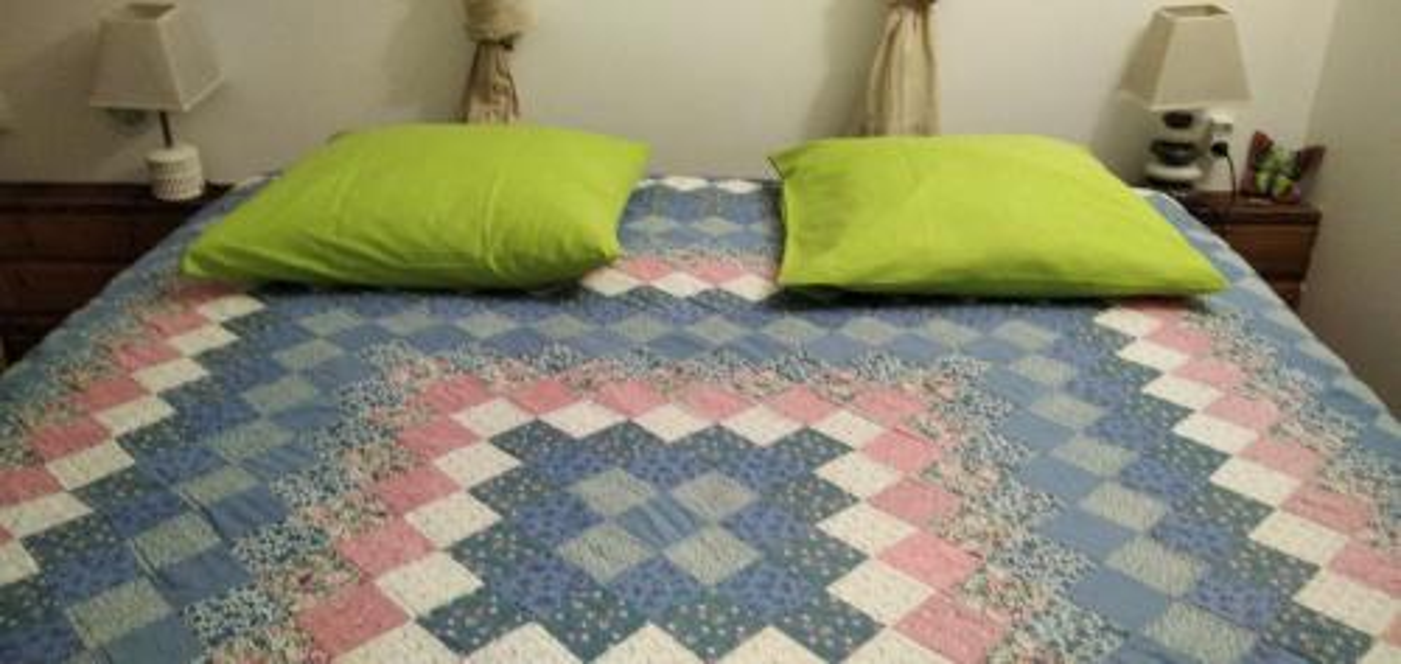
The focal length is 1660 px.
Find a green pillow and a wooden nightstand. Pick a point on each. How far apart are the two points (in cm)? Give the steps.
Green pillow: at (430, 214), depth ~ 240.3 cm
Wooden nightstand: at (1265, 236), depth ~ 294.0 cm
Offset across the image ~ 139.2 cm
Depth offset = 294.0 - 240.3 = 53.7 cm
Straight-line distance = sqrt(offset across the image**2 + depth offset**2) = sqrt(139.2**2 + 53.7**2) = 149.2 cm
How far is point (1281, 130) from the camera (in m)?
3.007
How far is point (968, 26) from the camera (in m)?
2.930
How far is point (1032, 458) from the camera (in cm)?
201.2
